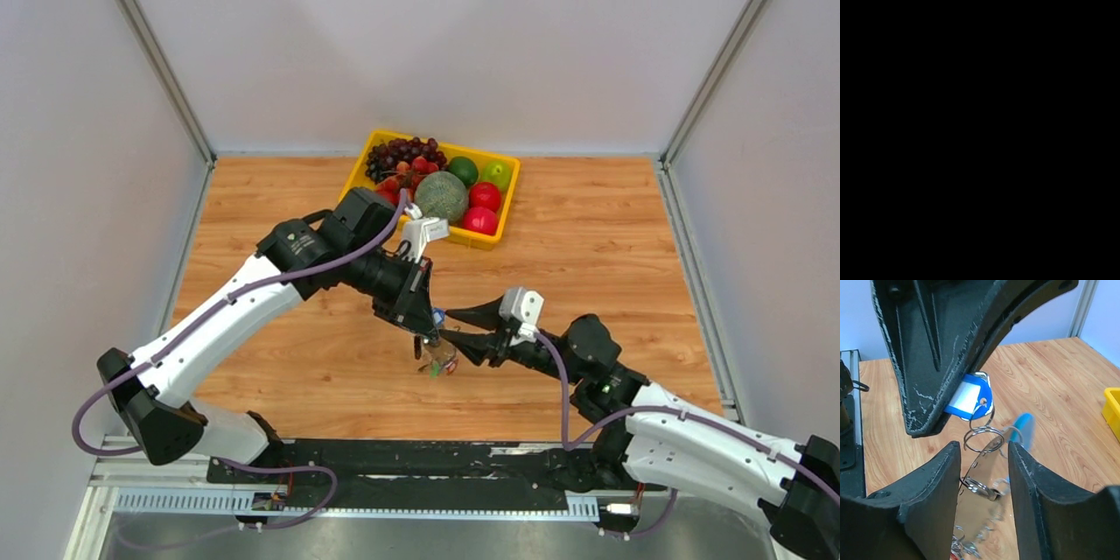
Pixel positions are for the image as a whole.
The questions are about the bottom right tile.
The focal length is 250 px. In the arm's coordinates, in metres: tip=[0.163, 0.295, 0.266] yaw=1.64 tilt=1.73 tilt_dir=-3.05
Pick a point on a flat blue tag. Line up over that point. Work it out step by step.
Flat blue tag: pixel (971, 398)
Going straight down, the gripper lands at: (976, 448)
Gap right in the picture ≈ -0.005 m
Gap up in the picture ≈ 0.000 m
Picture right, in the arm's axes = (cos(yaw), sin(yaw)) = (cos(1.64), sin(1.64)) = (-0.069, 0.998)
Picture up, in the arm's axes = (-sin(yaw), cos(yaw)) = (-0.998, -0.069)
Move = gap right × picture right + gap up × picture up = -0.005 × (-0.069, 0.998) + 0.000 × (-0.998, -0.069) = (0.000, -0.005) m
New position = tip + move = (0.163, 0.295) + (0.000, -0.005) = (0.163, 0.290) m
Length of the move = √(0.000² + (-0.005)²) = 0.005 m
Lined up already (within 0.02 m)? 0.005 < 0.02, so yes
